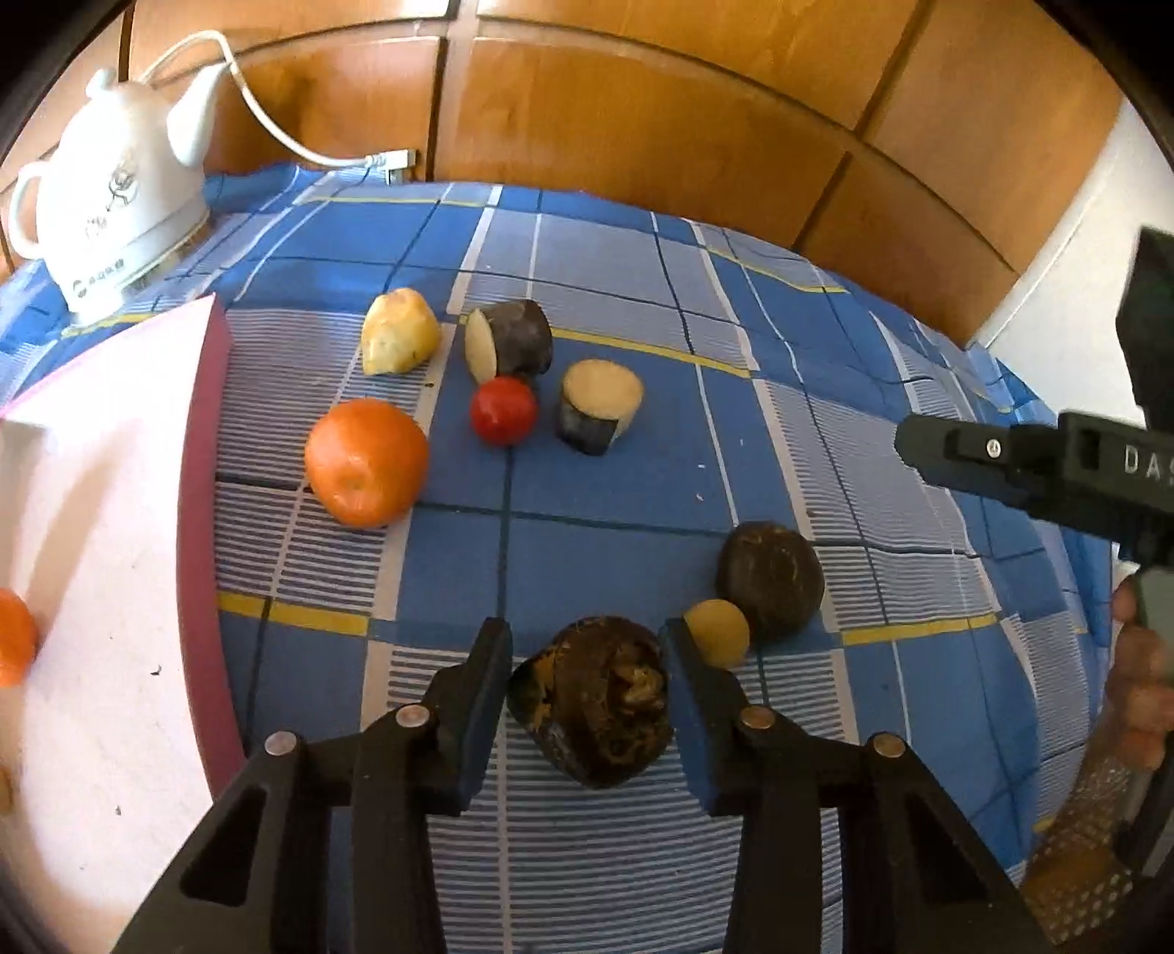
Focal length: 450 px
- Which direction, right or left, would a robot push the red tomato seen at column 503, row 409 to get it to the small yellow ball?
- Right.
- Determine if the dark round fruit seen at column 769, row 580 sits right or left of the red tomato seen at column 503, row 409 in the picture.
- Right.
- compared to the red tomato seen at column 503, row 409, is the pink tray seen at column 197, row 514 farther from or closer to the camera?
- Closer.
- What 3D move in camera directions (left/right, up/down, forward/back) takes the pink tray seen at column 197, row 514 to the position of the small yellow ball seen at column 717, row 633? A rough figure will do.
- Right: 17 cm, down: 4 cm and forward: 3 cm.
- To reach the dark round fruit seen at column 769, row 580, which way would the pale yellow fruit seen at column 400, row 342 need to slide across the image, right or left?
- Right.
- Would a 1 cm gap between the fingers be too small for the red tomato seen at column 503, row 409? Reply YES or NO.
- YES.
